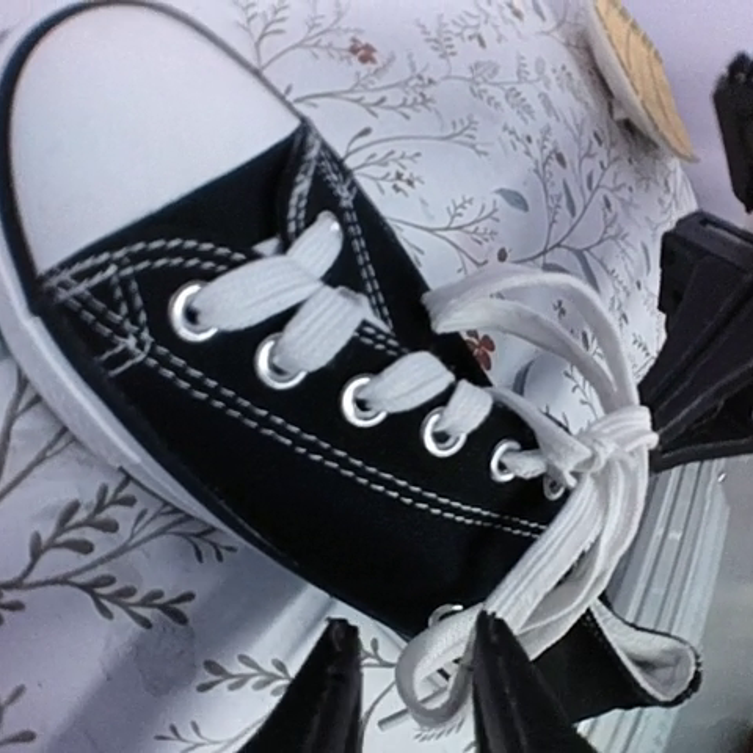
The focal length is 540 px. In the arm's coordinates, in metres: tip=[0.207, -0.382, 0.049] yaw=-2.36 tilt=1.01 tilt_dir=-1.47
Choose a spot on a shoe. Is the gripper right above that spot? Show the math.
Shoe: at (212, 306)
Going straight down, the gripper lands at: (417, 640)
Error right in the image ~ -0.044 m
Error up in the image ~ 0.056 m
Image right, in the arm's axes = (cos(yaw), sin(yaw)) = (cos(-2.36), sin(-2.36)) = (-0.710, -0.704)
Image up, in the arm's axes = (-sin(yaw), cos(yaw)) = (0.704, -0.710)
Move = error right * image right + error up * image up = -0.044 * (-0.710, -0.704) + 0.056 * (0.704, -0.710) = (0.071, -0.009) m
Target = tip + move = (0.207, -0.382) + (0.071, -0.009) = (0.278, -0.391) m
Distance to move = sqrt(0.071**2 + (-0.009)**2) = 0.072 m
Lined up (within 0.02 m)? 0.072 >= 0.02, so no
